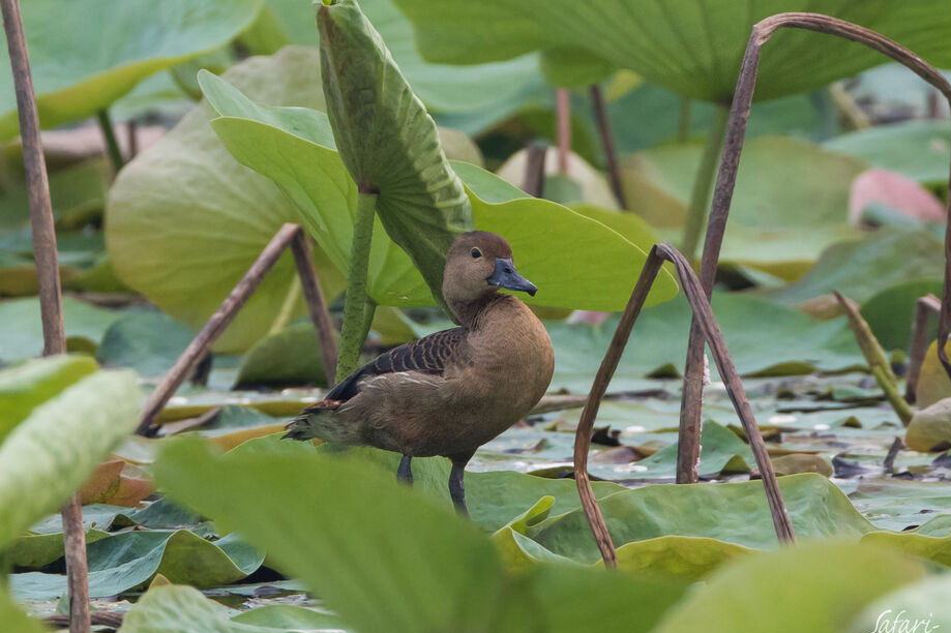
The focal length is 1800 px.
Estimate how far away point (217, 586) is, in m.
1.823
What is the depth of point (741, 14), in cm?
261.1
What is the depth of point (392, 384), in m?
1.889
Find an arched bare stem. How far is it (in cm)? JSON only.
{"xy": [735, 162], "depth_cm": 185.9}
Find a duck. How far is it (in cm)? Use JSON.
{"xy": [446, 371], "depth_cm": 189.4}
